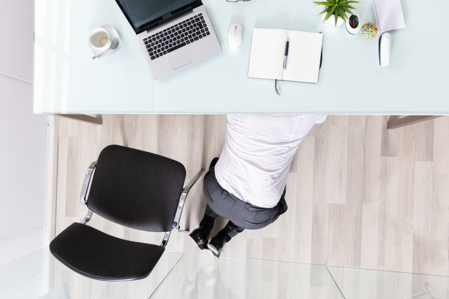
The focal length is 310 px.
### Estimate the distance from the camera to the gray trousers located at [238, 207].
1.47 m

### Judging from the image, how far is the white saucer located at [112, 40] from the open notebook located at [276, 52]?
0.70 m

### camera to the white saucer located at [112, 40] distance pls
1.35 m

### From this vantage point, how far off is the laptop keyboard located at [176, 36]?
1.35 m

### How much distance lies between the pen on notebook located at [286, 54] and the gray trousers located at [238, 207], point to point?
0.72 m

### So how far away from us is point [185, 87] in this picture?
1.35 m

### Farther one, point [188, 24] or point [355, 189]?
point [355, 189]

